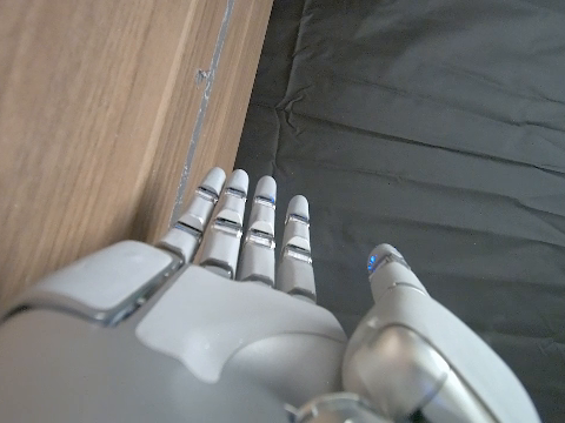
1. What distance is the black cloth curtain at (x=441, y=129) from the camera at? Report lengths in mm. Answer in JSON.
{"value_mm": 622}
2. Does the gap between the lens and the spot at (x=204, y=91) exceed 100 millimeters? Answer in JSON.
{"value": true}
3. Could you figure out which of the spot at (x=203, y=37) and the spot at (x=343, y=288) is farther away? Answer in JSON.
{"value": "spot at (x=343, y=288)"}
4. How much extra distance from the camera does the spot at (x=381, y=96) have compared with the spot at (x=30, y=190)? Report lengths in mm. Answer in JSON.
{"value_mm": 525}
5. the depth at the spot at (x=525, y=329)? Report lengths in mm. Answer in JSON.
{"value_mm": 577}
